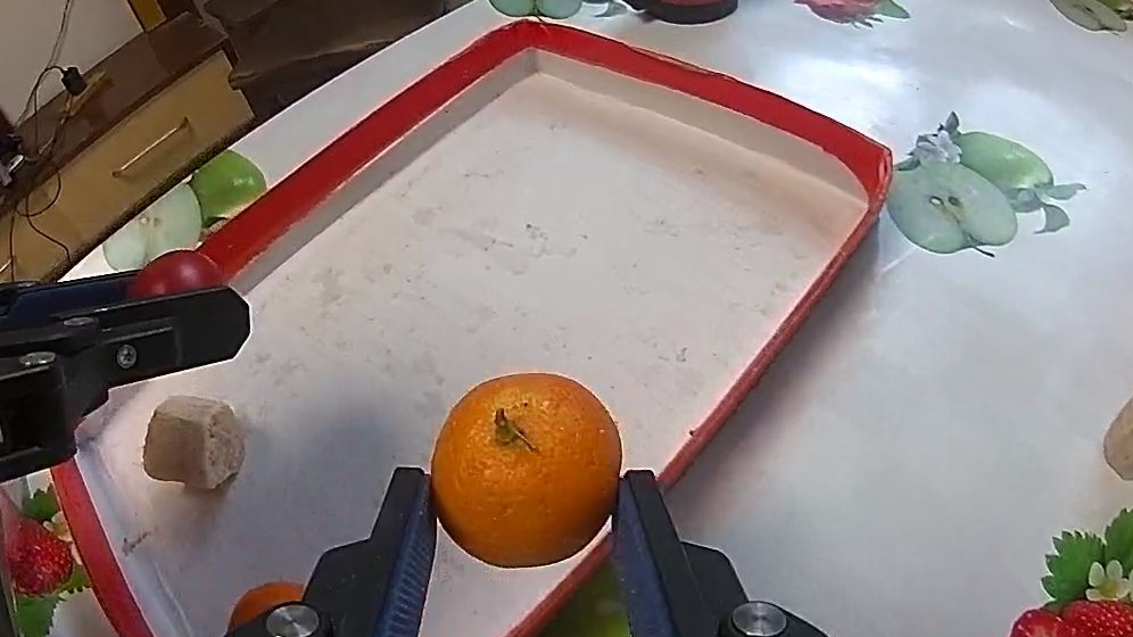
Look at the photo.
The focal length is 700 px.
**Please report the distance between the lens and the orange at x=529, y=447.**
0.11 m

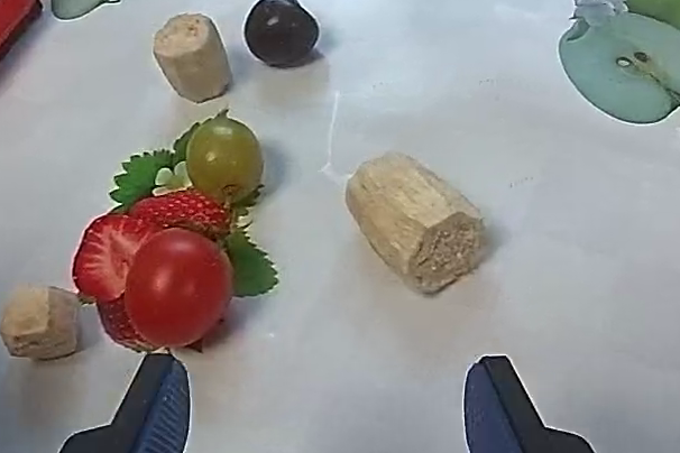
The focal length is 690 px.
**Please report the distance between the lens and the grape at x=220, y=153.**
0.22 m

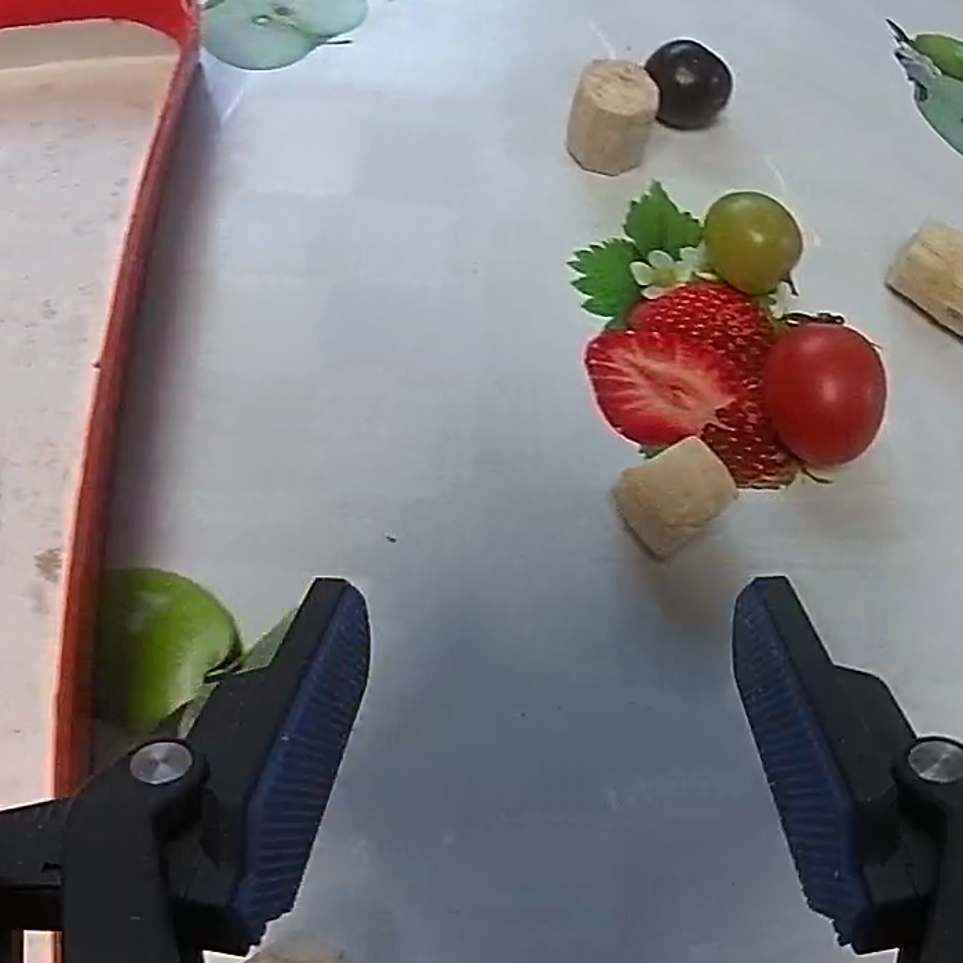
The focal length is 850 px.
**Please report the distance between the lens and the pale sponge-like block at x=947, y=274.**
0.22 m

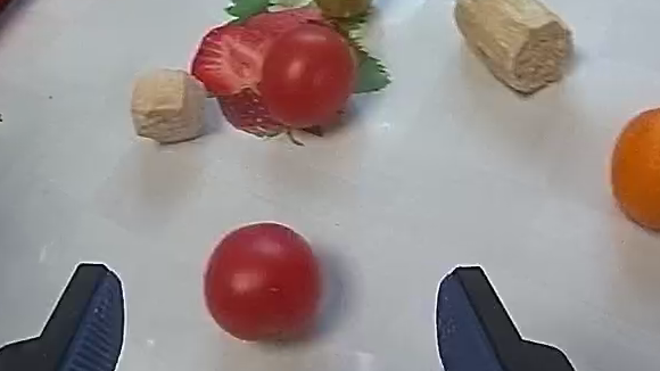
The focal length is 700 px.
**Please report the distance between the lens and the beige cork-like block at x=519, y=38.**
0.21 m

